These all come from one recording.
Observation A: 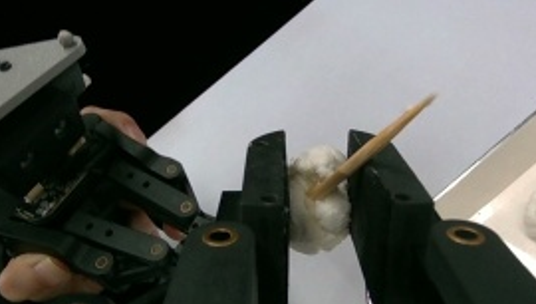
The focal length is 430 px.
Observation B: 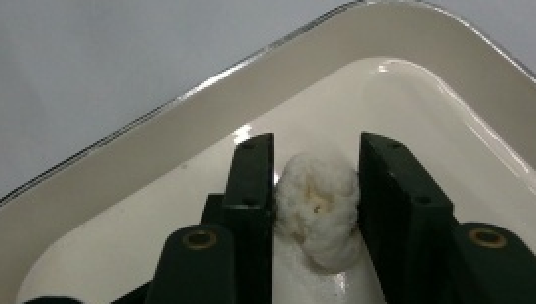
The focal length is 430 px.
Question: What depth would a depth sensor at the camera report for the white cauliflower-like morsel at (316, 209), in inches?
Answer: Looks like 3.5 in.

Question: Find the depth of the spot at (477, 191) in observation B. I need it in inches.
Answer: Somewhere near 4.4 in.

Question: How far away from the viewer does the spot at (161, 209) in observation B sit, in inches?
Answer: The depth is 4.6 in.

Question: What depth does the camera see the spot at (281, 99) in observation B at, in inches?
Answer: It's roughly 5.0 in from the lens.

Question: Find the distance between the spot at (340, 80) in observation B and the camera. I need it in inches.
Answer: Roughly 5.1 in from the viewpoint.

